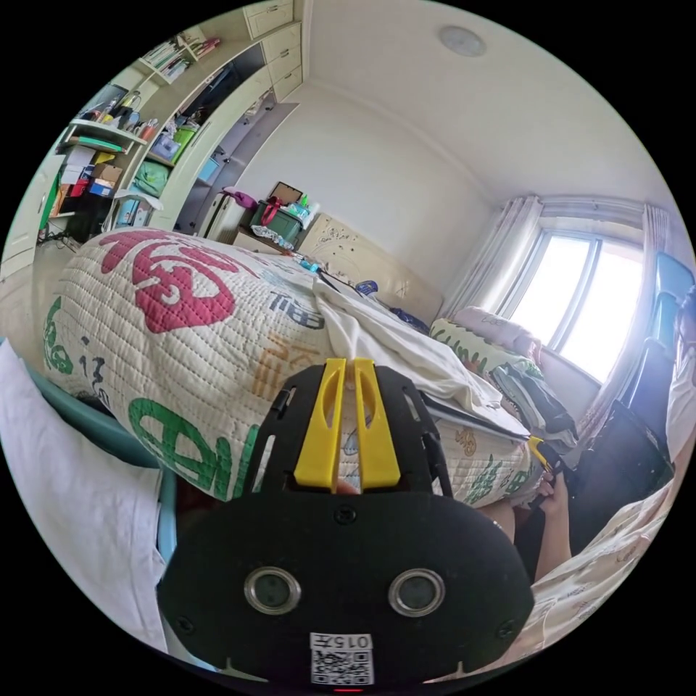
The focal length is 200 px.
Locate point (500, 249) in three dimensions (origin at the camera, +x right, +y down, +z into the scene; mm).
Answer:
(3291, -2329, 3408)

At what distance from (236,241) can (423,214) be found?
4083 mm

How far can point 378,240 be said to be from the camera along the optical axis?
13.651 ft

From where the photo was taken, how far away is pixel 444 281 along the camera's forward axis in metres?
4.737

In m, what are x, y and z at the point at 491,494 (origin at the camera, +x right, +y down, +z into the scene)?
(0.681, 0.681, 0.710)

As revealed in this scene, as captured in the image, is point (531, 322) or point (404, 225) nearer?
point (531, 322)

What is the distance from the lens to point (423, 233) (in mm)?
4189

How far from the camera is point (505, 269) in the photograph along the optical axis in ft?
10.767

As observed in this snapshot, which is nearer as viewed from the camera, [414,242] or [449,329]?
[449,329]

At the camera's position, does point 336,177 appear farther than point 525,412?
Yes

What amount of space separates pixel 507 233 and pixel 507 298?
5.120ft

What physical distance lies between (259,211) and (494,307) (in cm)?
510.1

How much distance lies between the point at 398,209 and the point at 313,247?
7.093 feet

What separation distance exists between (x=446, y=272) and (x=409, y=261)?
1.080m

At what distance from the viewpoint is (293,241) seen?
11.964ft

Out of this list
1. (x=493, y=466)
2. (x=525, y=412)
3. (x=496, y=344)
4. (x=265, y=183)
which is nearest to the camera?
(x=493, y=466)

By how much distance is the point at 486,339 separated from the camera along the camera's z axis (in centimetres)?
240.4

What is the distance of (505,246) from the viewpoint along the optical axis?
3.289 m

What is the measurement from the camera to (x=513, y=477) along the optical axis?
2.443 feet

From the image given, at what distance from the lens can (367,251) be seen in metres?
4.195

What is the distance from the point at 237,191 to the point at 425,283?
4662mm

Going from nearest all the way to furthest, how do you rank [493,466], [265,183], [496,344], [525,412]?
[493,466]
[525,412]
[496,344]
[265,183]

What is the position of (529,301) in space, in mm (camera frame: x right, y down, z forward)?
(3602, -1063, 3086)
